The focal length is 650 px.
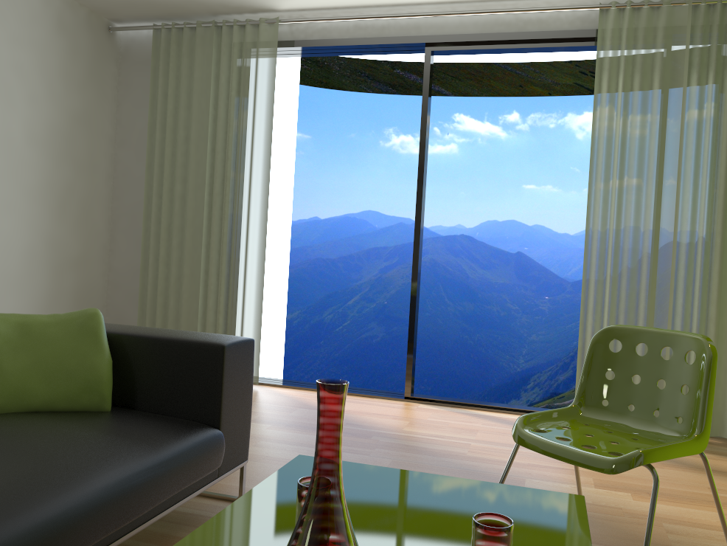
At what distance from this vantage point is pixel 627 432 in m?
2.19

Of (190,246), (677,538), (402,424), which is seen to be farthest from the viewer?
(190,246)

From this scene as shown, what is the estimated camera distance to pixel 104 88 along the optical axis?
4.93 meters

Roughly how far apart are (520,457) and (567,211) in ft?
24.4

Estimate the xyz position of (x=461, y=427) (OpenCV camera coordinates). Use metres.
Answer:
(0.57, 0.90, 3.81)

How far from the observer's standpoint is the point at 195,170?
15.6 feet

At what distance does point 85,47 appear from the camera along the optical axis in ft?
15.5

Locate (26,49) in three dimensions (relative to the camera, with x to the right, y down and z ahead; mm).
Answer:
(-2158, -1435, 4207)

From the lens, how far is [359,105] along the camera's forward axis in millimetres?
10604

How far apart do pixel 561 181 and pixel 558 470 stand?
25.2 ft

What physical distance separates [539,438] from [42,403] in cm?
160

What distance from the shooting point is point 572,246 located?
10.0 metres

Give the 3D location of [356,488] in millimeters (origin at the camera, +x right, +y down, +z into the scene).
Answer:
(-18, 552, 1681)

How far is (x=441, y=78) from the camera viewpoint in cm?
1054

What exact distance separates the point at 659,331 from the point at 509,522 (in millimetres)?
1295

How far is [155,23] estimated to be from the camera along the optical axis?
4941 millimetres

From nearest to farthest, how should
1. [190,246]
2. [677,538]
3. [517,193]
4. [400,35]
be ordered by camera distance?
1. [677,538]
2. [400,35]
3. [190,246]
4. [517,193]

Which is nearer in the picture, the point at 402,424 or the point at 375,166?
the point at 402,424

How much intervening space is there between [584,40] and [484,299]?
6569 millimetres

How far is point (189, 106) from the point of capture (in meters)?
4.79

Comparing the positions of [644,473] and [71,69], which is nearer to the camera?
[644,473]

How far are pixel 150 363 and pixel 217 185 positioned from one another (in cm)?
257
